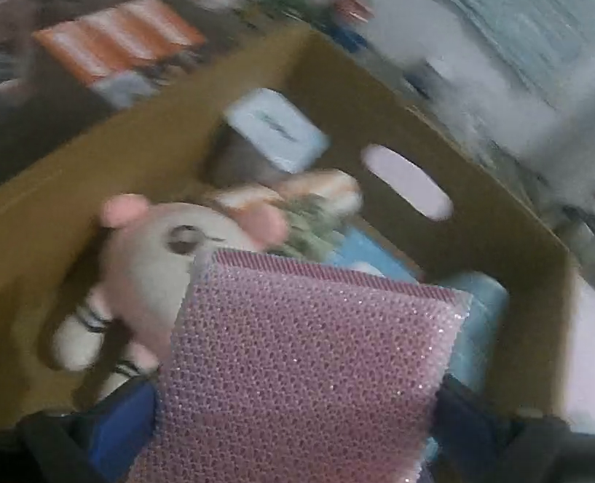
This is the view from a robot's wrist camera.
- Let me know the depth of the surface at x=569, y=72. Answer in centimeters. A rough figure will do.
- 157 cm
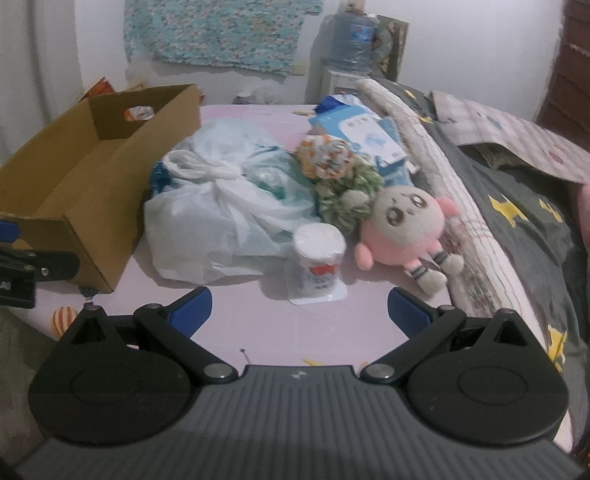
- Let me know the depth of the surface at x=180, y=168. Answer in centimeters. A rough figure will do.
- 27 cm
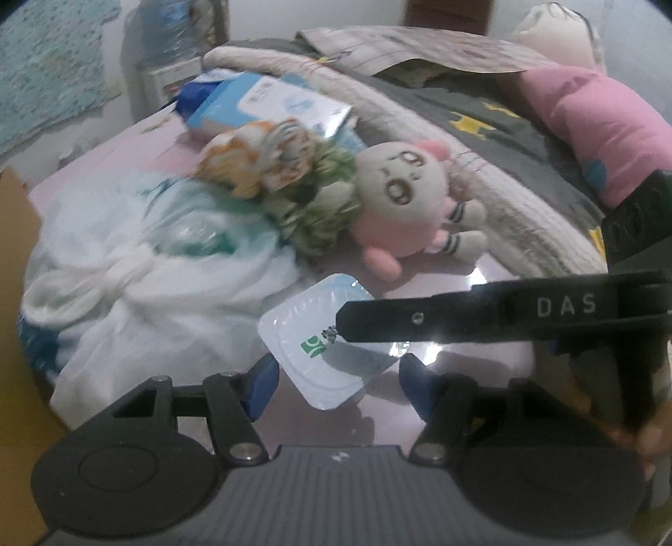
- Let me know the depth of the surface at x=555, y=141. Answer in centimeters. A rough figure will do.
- 42 cm
